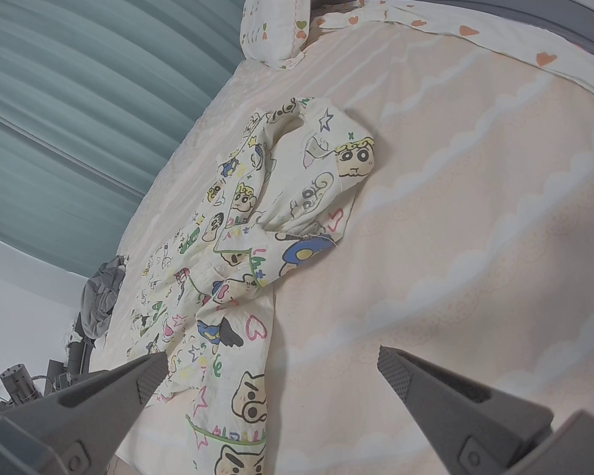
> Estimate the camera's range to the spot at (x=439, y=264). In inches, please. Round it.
About 5 in
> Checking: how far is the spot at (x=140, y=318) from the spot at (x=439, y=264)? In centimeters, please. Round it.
About 54 cm
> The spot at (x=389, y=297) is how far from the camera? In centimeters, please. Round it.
About 14 cm
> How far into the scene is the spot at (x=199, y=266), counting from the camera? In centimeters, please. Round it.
About 25 cm
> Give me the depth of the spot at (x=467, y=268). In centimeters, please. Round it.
About 12 cm
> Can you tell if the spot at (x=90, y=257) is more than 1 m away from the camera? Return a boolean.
True
